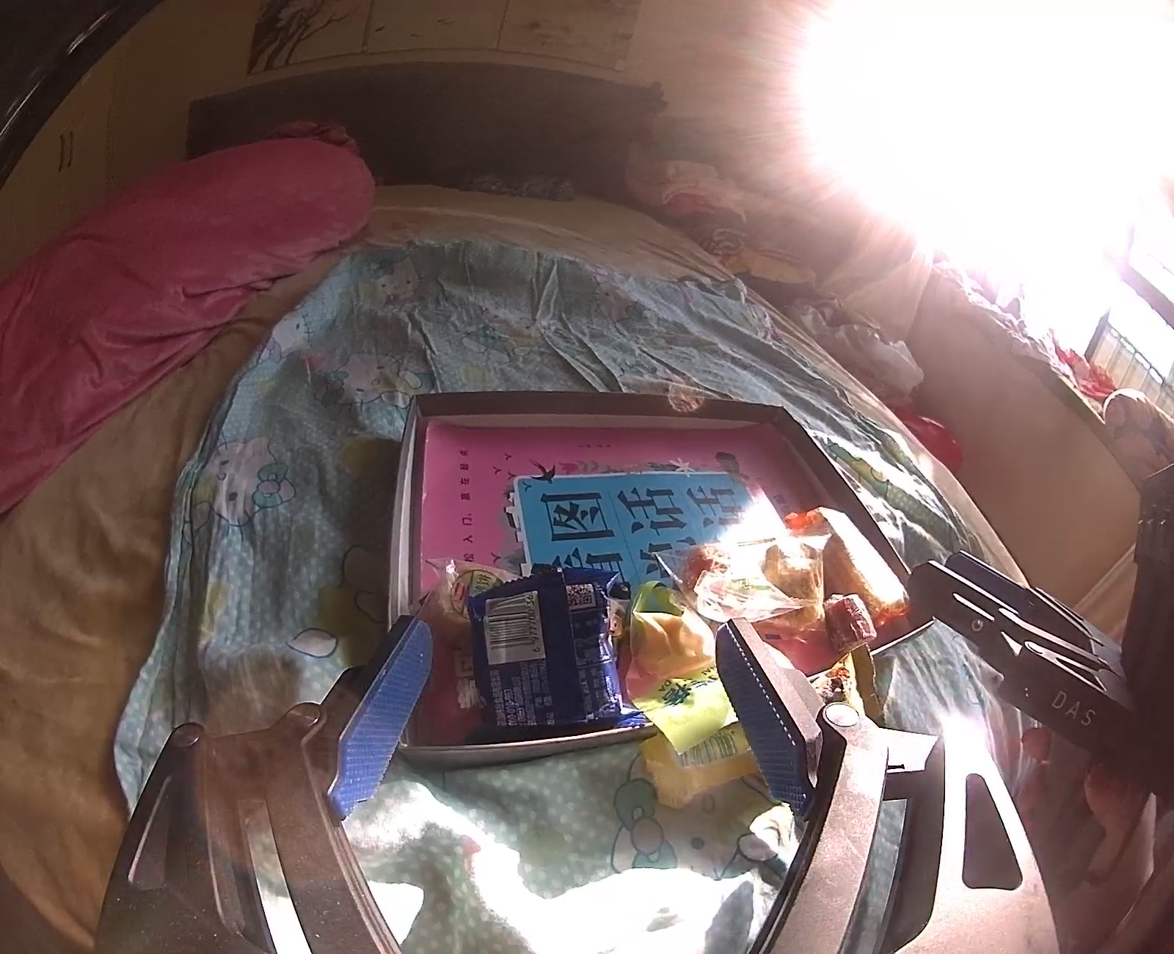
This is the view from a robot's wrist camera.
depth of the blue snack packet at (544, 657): 16.2 centimeters.
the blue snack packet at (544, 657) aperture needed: 5.2 centimeters.
